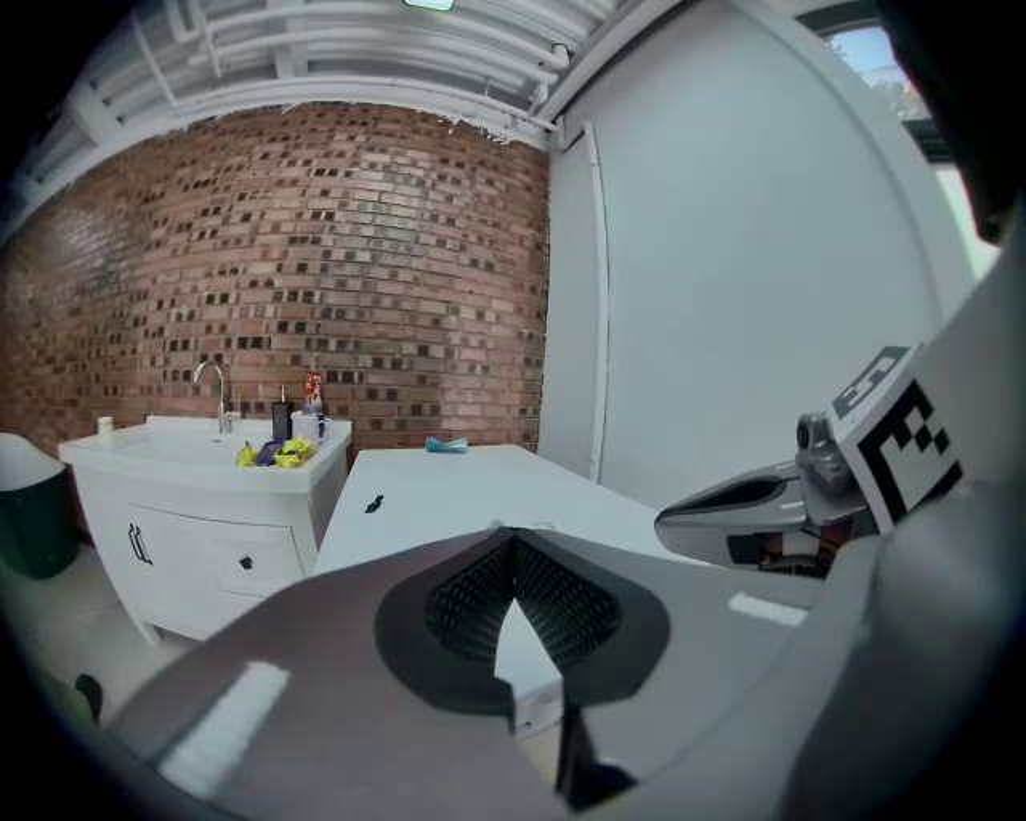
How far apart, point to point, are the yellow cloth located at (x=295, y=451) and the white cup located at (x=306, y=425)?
around 8.3 inches
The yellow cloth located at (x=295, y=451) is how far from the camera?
around 17.9 inches
